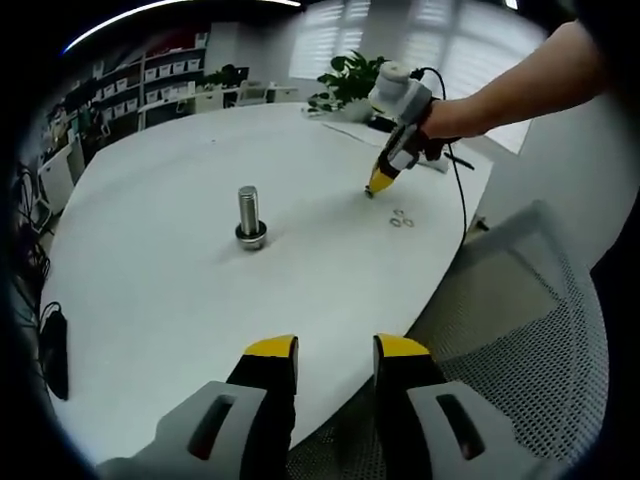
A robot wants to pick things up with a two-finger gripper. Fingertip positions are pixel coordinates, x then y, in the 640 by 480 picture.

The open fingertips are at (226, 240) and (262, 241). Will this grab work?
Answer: No

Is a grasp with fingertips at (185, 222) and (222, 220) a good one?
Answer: No

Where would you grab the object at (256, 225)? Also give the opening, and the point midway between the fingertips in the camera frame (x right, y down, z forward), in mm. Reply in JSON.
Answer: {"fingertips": [[230, 218], [268, 215]], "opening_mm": 40, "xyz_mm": [-85, -28, 206]}

